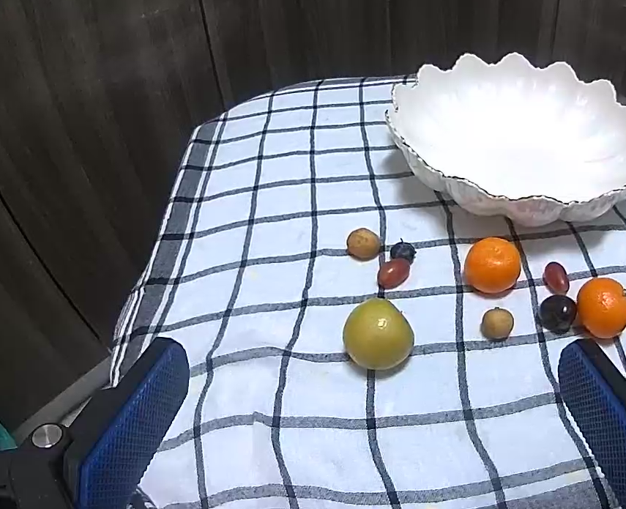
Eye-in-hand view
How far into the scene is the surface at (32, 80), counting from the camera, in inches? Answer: Looks like 19.1 in.
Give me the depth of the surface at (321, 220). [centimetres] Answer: I'd estimate 41.9 cm.
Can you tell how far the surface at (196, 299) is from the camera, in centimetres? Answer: Maybe 36.9 cm.
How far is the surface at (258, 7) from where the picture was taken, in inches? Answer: It's roughly 26.3 in from the lens.
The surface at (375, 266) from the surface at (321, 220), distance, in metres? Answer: They're about 0.078 m apart.
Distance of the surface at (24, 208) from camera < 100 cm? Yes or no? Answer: yes
